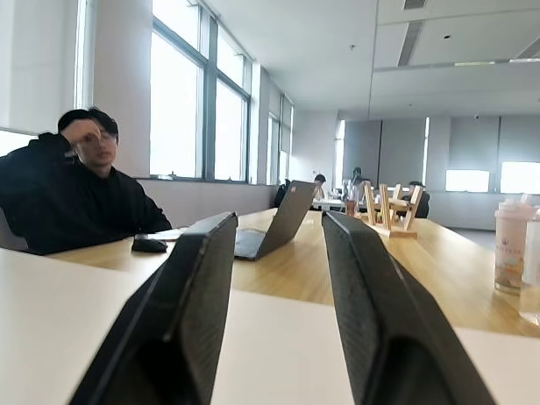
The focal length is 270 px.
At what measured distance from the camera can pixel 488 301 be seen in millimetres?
473

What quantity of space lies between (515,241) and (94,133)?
1228 mm

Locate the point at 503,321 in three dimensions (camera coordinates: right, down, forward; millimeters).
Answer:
(357, 181, 393)

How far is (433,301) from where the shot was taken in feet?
0.191

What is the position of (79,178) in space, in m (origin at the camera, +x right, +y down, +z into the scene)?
(-0.697, -0.087, 0.984)

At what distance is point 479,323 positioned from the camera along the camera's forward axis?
39.1 cm

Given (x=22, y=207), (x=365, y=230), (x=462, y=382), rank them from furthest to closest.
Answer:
1. (x=22, y=207)
2. (x=365, y=230)
3. (x=462, y=382)

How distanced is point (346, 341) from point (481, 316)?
0.487 metres

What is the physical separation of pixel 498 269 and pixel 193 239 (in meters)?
0.646

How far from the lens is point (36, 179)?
0.872 meters

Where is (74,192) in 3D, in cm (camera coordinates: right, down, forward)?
(-69.7, -3.5, 95.5)

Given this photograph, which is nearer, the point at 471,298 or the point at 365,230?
the point at 365,230

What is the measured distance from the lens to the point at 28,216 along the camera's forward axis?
0.858 m

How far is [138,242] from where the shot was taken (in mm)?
727

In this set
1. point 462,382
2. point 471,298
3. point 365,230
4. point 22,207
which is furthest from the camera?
point 22,207

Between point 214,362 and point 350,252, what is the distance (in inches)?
1.79

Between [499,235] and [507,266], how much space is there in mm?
60

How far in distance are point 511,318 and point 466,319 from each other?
0.234 ft

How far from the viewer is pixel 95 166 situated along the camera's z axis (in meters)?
1.015

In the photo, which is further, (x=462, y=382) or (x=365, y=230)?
(x=365, y=230)

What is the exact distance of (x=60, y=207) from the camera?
2.943 ft

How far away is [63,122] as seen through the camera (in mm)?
980
